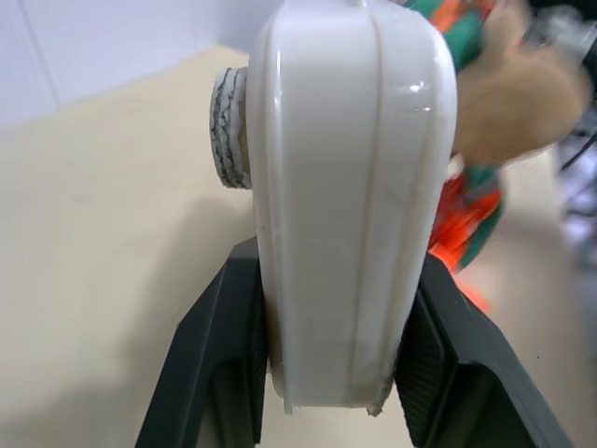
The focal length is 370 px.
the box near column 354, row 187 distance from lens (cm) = 5.8
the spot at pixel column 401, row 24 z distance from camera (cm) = 6.0
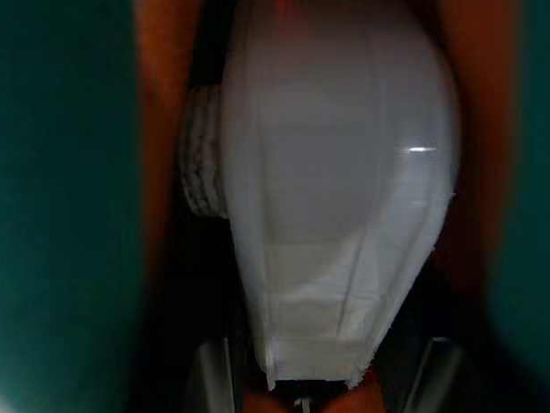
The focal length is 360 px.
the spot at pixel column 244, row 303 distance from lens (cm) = 6.5
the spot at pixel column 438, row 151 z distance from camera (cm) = 5.4
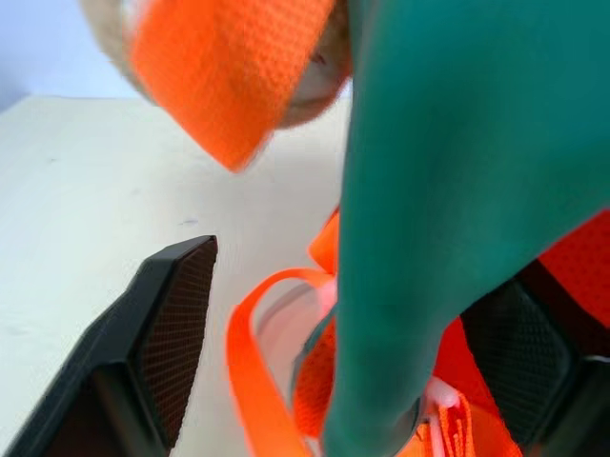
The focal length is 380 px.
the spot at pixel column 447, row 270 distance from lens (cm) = 6.9
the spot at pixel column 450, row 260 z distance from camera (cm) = 6.8
